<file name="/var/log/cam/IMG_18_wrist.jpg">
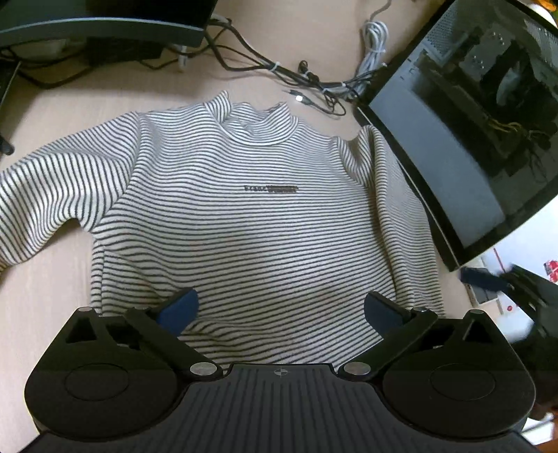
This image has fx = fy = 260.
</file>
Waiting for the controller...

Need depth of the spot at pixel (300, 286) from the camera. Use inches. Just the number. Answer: 6.8
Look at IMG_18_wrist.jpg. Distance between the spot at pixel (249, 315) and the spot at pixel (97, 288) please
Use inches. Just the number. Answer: 3.5
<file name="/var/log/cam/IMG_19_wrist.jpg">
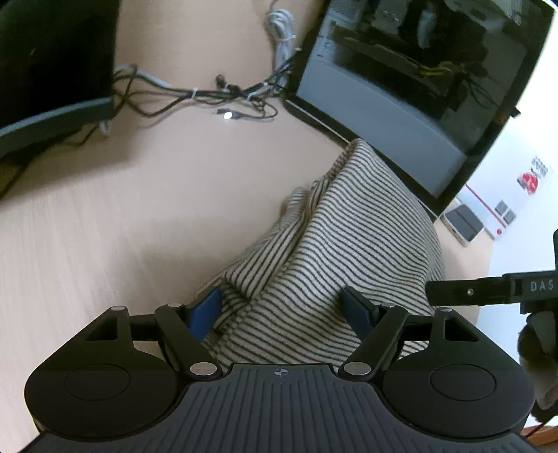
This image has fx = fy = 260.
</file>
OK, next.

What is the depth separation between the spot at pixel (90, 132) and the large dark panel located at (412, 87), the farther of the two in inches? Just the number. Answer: 1.6
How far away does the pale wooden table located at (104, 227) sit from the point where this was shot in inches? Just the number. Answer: 7.2
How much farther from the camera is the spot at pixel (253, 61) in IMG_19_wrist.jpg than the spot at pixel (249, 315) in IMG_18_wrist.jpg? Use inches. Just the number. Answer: 10.2
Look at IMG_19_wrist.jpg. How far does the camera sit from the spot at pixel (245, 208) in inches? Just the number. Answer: 9.8
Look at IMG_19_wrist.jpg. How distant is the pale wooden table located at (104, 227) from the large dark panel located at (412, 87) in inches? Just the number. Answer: 16.1
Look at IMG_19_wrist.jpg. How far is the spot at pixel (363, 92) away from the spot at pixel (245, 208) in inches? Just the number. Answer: 10.8
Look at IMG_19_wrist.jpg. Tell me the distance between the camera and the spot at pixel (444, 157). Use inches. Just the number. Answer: 11.7
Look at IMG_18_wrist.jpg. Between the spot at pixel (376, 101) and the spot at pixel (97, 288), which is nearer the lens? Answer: spot at pixel (97, 288)
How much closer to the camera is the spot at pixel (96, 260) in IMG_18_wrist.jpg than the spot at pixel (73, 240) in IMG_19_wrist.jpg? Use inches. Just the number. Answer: 1.6
